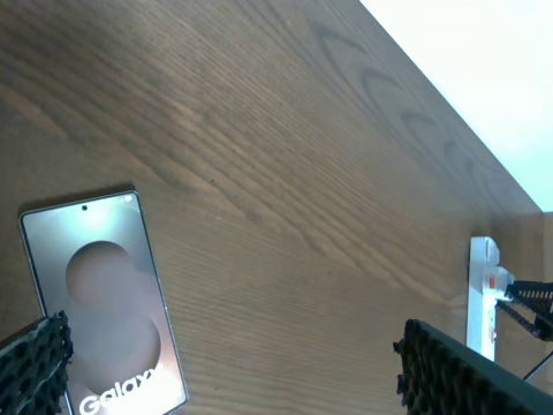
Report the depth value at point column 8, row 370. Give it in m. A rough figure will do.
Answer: 0.07
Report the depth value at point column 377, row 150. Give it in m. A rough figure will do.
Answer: 0.51
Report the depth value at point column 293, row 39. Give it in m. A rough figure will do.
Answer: 0.41
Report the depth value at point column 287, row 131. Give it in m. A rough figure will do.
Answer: 0.39
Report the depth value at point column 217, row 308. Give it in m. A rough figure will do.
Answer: 0.31
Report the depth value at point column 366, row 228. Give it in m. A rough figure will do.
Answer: 0.47
